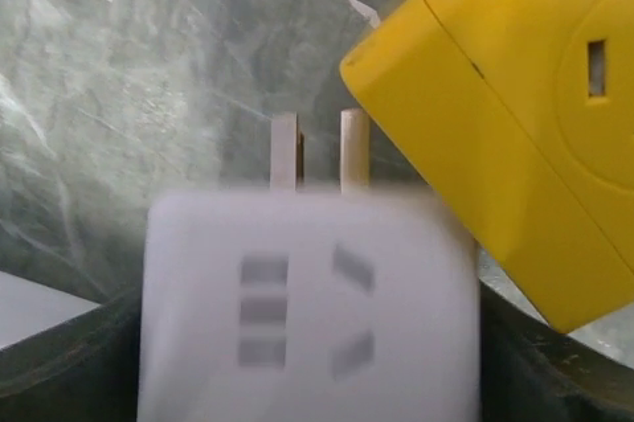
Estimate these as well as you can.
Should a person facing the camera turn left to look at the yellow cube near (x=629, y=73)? yes
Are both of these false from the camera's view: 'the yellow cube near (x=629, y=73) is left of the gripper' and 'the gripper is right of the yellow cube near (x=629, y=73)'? yes
